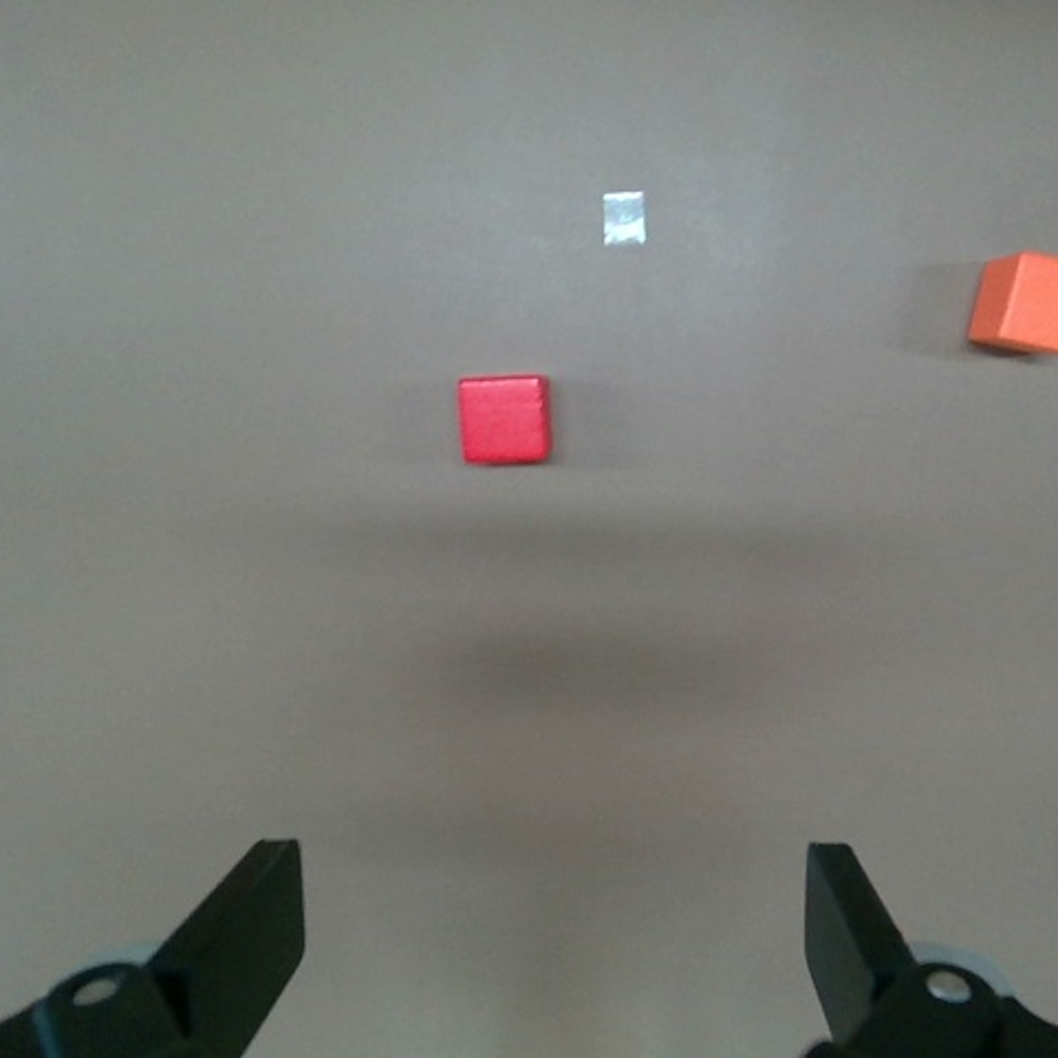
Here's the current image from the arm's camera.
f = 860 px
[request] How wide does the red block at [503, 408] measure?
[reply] ~0.051 m
